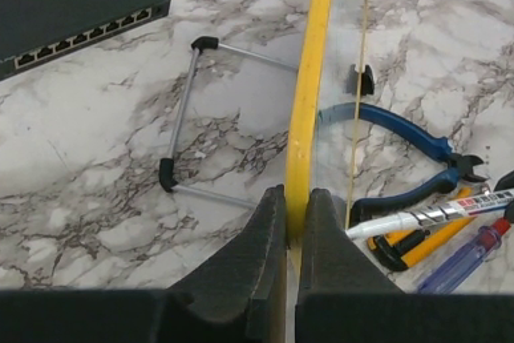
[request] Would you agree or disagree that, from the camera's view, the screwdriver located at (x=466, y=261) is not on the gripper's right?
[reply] Disagree
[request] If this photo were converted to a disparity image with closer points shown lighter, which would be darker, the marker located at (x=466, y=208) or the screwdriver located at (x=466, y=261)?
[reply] The screwdriver
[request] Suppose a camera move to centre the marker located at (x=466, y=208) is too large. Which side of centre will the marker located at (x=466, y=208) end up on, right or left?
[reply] Left
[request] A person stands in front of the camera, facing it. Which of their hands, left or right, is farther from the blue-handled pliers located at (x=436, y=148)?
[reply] Right
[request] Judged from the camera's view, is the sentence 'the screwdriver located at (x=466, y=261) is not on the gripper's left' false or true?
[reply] True
